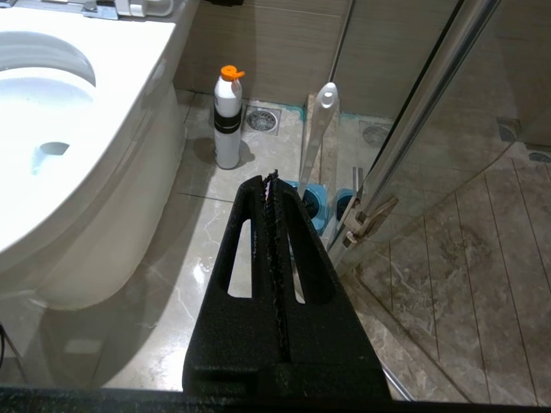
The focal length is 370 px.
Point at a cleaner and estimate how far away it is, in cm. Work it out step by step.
Pixel: (228, 117)
Edges: (213, 117), (242, 117)
Size in the image = 242 - 213 = 29 px
Actual size ~ 6.3 cm
Distance from the camera = focal length * actual size / size in the image = 370 * 6.3 / 29 = 80.4 cm
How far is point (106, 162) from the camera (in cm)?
43.7
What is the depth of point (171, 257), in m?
0.81
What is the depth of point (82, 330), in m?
0.72
